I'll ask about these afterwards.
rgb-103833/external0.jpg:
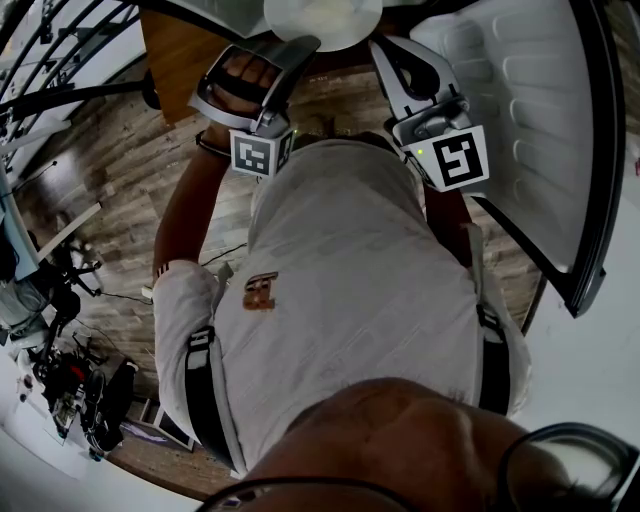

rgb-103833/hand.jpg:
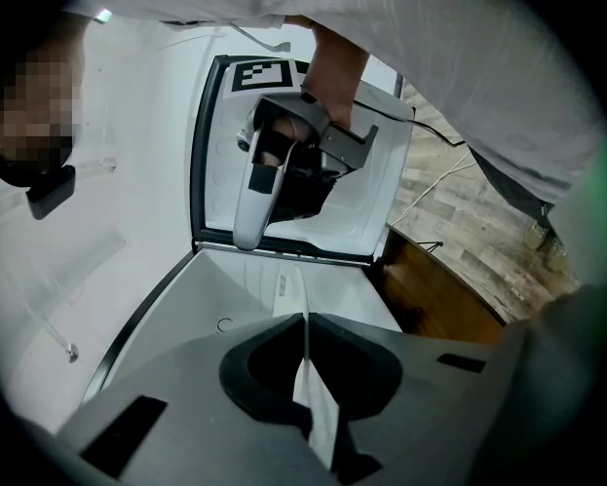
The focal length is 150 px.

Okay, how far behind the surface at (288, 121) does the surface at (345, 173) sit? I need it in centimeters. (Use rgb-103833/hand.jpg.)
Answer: Close to 3.6cm.
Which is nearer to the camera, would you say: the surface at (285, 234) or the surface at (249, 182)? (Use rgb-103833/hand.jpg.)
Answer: Looks like the surface at (249, 182).
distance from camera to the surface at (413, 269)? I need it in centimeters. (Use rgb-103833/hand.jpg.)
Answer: Somewhere near 27.0cm.
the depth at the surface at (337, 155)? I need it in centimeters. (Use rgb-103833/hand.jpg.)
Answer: Somewhere near 12.2cm.
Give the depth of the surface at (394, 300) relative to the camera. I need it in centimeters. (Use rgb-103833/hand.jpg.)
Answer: That's 30.7cm.
